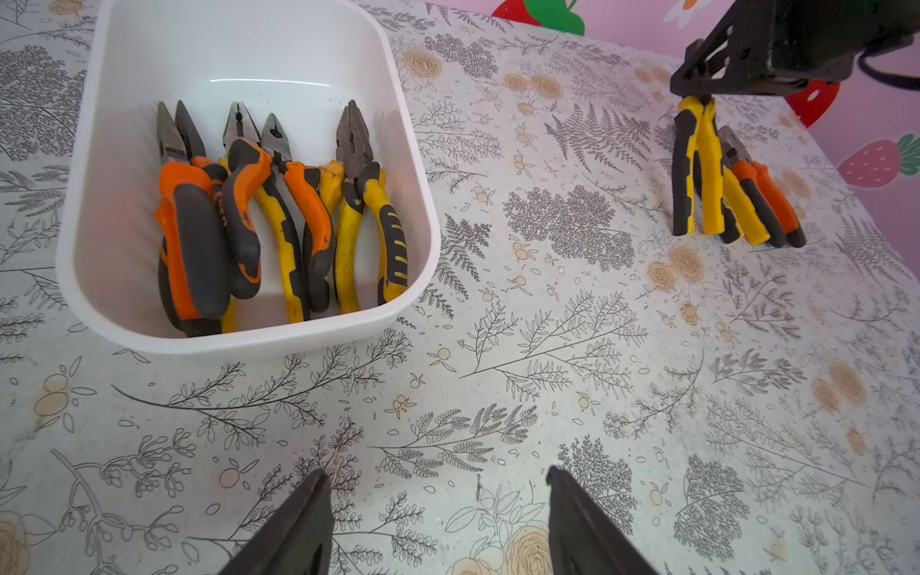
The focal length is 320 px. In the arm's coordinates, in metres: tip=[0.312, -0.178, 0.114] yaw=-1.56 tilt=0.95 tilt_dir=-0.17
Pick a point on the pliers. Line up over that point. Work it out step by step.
Pliers: at (365, 178)
Spot straight below the gripper: (408, 474)
Gap right in the image ≈ -0.041 m
Gap up in the image ≈ 0.161 m
Image right, in the arm's axes = (cos(yaw), sin(yaw)) = (cos(-1.56), sin(-1.56)) = (0.011, -1.000)
Image up, in the arm's axes = (-sin(yaw), cos(yaw)) = (1.000, 0.011)
Move = gap right · image right + gap up · image up = -0.041 · (0.011, -1.000) + 0.161 · (1.000, 0.011) = (0.161, 0.043) m
New position = tip + move = (0.312, -0.178) + (0.161, 0.043) = (0.473, -0.135) m
Distance to move = √(0.161² + 0.043²) = 0.167 m
Lined up before the move (within 0.02 m)? 0.167 ≥ 0.02, so no
